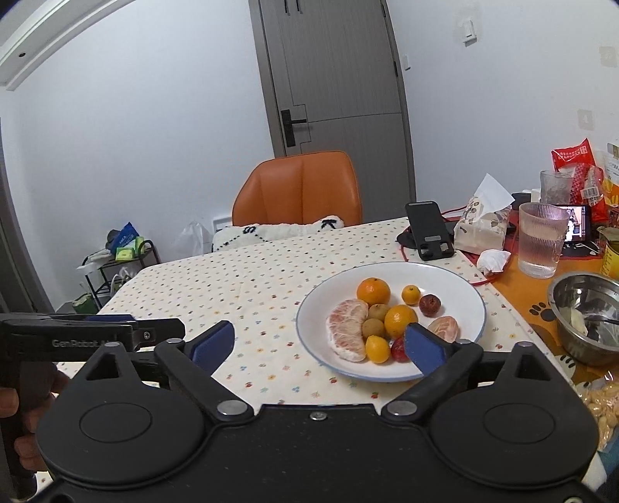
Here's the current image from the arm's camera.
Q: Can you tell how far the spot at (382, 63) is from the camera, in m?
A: 1.524 m
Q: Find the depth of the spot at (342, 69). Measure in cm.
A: 153.2 cm
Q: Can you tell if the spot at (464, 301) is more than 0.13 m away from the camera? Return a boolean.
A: true
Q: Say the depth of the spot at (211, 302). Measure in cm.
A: 44.8 cm
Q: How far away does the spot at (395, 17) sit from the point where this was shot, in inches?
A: 51.3 in
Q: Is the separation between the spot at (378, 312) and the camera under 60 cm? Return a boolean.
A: true
